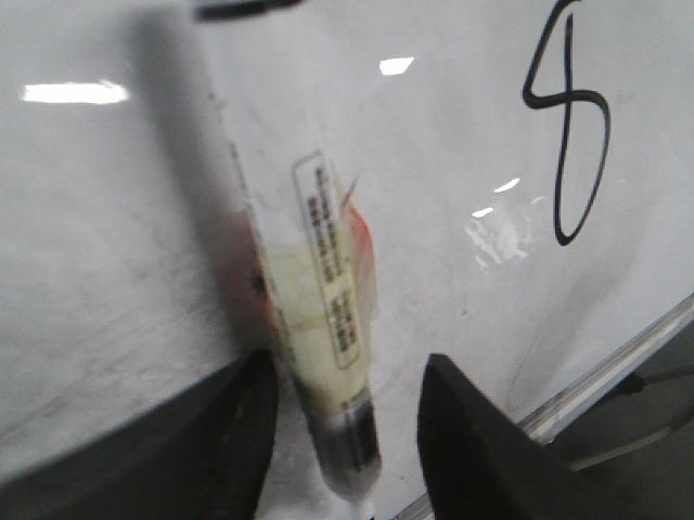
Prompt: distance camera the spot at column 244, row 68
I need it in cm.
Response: roughly 7.0 centimeters

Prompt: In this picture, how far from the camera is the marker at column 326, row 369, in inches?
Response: roughly 3.5 inches

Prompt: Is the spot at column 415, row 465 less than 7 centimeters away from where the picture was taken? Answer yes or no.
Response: no

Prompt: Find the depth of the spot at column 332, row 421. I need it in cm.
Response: roughly 9.4 centimeters

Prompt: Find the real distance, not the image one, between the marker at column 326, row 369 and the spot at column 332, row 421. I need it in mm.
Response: roughly 11 millimeters

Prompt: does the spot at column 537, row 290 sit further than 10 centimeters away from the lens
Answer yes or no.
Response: yes

